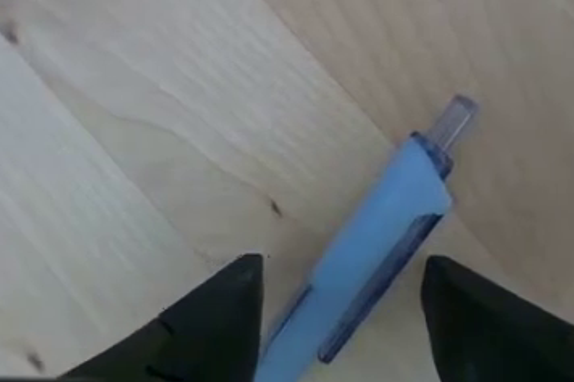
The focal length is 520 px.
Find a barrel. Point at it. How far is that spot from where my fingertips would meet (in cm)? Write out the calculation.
Where the fingertips would meet: pixel (346, 283), depth ≈ 11.0 cm
Barrel: pixel (341, 298), depth ≈ 10.6 cm
Ahead = object depth − fingertip depth = 10.6 − 11.0 = -0.4 cm
Right of the fingertips ≈ -0.1 cm
Down from the fingertips ≈ 0.2 cm
Distance = √(ahead² + right² + down²) = √((-0.4)² + (-0.1)² + 0.2²) = 0.5 cm
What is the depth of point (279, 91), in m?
0.105
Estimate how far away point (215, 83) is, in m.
0.106
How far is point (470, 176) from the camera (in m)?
0.102
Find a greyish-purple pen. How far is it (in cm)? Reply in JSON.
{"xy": [399, 203], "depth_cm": 9.8}
